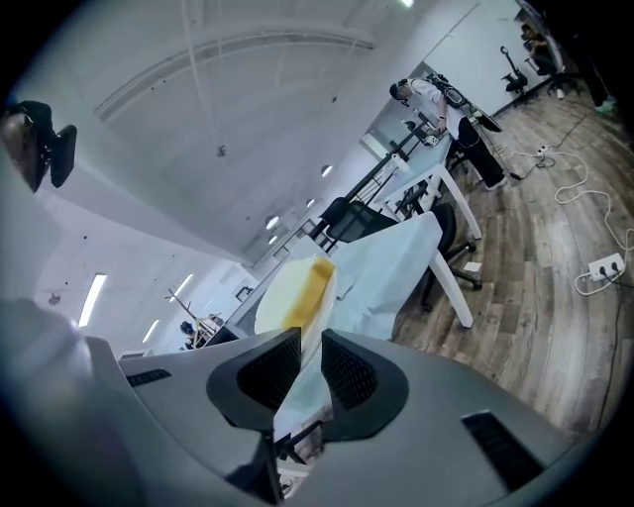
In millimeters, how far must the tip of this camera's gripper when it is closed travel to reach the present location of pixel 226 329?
459

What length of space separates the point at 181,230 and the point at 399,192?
234.5cm

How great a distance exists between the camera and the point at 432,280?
3.078ft

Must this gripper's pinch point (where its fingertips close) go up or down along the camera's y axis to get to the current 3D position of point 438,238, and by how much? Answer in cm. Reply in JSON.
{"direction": "up", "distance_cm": 11.2}

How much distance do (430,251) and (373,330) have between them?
0.346 metres

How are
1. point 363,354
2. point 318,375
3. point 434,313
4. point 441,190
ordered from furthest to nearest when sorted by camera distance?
1. point 441,190
2. point 434,313
3. point 318,375
4. point 363,354

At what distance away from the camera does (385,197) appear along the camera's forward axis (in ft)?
4.246

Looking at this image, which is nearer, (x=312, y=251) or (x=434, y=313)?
(x=312, y=251)

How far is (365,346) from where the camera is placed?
73 mm

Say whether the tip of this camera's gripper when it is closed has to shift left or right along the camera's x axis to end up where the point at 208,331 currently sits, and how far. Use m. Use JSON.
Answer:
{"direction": "left", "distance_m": 1.081}

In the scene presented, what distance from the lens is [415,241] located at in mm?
442

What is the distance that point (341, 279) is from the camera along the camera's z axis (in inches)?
20.12

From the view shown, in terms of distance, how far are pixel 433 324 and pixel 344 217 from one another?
43.59 inches

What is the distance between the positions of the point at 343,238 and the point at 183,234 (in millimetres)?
1889

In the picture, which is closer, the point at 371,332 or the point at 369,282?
the point at 371,332

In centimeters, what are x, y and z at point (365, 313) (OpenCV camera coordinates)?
(13.5, 16.0, 37.4)

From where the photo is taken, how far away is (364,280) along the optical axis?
0.489 metres

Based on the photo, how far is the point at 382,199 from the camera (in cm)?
134.5

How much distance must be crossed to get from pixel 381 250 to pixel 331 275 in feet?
1.622

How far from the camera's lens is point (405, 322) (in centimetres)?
100.1

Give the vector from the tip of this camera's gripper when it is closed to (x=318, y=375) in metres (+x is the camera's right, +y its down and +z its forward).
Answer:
(0.017, 0.259, 0.213)

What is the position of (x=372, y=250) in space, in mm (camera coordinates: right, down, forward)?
(249, -15, 615)

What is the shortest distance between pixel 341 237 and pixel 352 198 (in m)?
0.470

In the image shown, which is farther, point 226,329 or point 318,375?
point 226,329

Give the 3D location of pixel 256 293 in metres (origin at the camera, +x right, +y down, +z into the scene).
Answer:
(-0.191, 0.131, 0.461)

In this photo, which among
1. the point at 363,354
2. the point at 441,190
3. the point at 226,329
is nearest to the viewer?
the point at 363,354

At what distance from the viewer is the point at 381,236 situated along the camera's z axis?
2.119ft
